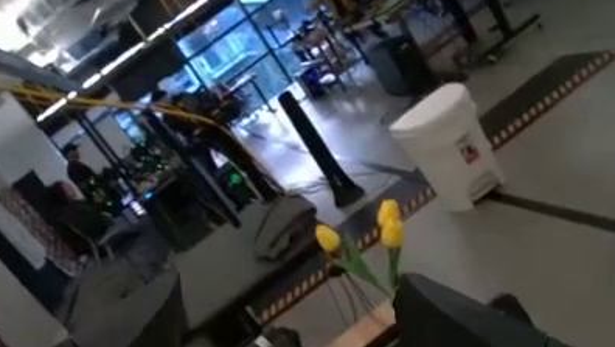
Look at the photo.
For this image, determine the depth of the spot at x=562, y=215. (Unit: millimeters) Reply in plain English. The range from the camera to the spot at x=562, y=215 is 2505 millimeters.
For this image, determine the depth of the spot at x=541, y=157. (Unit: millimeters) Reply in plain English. The range from the camera to the spot at x=541, y=157 is 3030 millimeters.
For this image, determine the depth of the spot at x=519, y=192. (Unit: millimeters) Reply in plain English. The range from the camera to the spot at x=519, y=192 is 2864 millimeters.
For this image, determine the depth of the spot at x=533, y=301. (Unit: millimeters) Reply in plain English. The range from the camera to the spot at x=533, y=301 is 2134 millimeters.
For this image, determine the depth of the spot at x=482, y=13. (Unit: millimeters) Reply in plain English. The range from the camera to the spot at x=482, y=13 is 5303 millimeters.
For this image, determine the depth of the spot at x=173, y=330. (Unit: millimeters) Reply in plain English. The range from the camera to the spot at x=173, y=330 is 87 millimeters.
